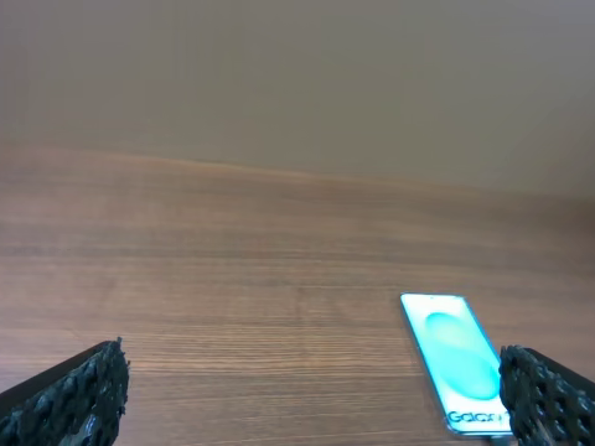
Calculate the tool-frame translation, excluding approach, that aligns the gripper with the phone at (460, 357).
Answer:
The in-plane displacement from the gripper axis to the phone at (460, 357) amounts to 117 millimeters right and 177 millimeters down.
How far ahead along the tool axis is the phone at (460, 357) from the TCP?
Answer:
Moving straight along its axis, the tool tip reaches the level of the phone at (460, 357) after 183 millimeters.
